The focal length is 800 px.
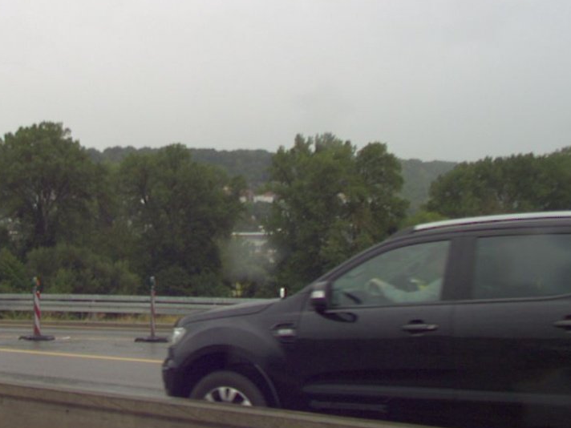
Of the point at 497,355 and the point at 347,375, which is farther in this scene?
the point at 347,375

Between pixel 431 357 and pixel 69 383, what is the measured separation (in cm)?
684

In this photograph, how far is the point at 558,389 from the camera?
506cm

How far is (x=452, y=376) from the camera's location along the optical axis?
209 inches

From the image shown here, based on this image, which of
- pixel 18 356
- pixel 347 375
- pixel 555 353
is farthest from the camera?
pixel 18 356

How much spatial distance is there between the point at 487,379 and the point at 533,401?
0.27 m

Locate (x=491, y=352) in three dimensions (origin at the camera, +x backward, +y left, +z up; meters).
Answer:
(-5.28, -1.20, -0.83)

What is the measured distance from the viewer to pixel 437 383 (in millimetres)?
5369

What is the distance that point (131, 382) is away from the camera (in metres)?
11.1

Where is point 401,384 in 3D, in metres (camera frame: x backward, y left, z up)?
(-5.55, -0.72, -1.10)

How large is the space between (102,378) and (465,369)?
7394 millimetres

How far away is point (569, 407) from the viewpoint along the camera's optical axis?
16.6ft

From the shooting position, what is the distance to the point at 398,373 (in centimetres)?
564

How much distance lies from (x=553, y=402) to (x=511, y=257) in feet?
2.84

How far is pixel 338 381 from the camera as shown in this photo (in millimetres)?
6007

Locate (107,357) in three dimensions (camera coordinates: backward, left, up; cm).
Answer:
(-1486, 338, -267)

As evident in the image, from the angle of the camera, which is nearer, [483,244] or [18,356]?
[483,244]

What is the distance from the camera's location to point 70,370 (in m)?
12.4

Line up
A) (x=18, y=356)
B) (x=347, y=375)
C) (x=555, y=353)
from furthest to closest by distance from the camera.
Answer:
(x=18, y=356) → (x=347, y=375) → (x=555, y=353)

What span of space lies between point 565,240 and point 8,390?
7.27m

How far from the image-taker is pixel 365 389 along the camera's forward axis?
20.1 feet

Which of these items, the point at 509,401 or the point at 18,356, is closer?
the point at 509,401

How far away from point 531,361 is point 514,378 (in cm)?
18
